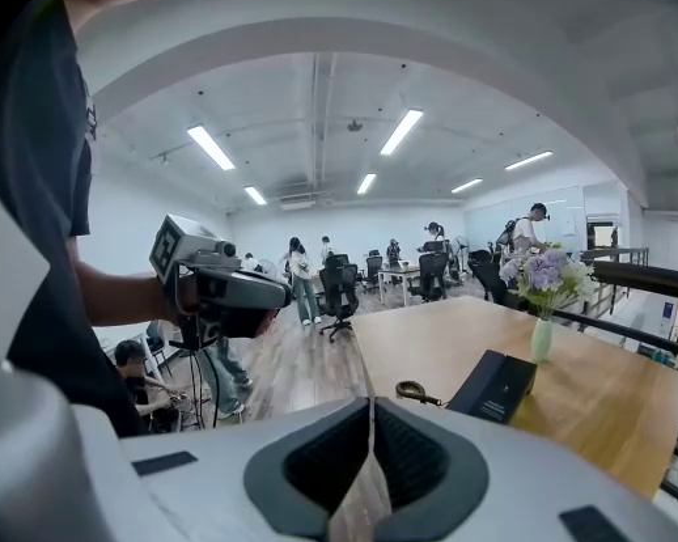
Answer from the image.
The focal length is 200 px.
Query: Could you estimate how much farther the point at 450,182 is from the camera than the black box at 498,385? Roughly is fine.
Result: Approx. 4.8m
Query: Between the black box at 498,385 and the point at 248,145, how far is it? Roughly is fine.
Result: Approx. 4.4m
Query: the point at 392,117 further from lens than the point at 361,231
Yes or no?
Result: No
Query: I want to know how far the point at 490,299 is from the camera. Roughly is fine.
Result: Approx. 1.8m
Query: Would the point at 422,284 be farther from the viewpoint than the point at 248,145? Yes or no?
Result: No
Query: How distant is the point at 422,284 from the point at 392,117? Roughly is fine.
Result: Approx. 2.8m
